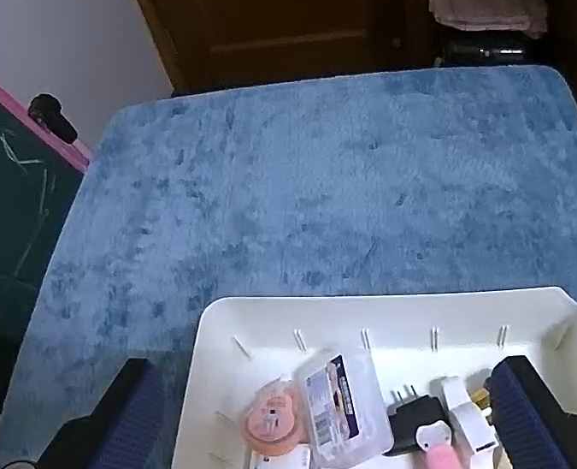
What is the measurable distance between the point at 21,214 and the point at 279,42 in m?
1.139

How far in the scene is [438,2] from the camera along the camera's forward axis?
1.114 m

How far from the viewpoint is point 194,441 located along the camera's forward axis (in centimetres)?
37.9

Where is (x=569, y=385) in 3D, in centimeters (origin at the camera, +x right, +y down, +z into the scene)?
(22.9, 12.6, 37.8)

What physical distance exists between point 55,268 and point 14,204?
21.1 cm

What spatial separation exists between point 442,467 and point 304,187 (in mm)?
346

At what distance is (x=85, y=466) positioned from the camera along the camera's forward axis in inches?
3.31

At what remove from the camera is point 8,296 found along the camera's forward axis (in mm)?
700

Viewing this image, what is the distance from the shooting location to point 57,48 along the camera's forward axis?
1.197m

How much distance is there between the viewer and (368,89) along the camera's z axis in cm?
67.4

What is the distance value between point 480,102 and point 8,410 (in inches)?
26.14

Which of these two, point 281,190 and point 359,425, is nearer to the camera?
point 359,425

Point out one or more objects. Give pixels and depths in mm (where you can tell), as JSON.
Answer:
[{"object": "pink round case", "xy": [275, 414], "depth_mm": 409}, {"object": "black plug", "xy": [412, 421], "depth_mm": 384}, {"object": "white tray", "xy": [399, 310], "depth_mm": 400}, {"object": "clear plastic box", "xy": [344, 408]}, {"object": "blue table", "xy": [348, 186], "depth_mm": 579}]

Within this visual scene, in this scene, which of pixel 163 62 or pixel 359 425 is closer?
pixel 359 425

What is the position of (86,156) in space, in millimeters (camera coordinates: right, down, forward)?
(-358, -136, 881)

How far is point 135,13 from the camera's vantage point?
1.533 m

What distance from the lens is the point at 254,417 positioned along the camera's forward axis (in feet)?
1.348

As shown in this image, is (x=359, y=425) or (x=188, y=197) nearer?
(x=359, y=425)
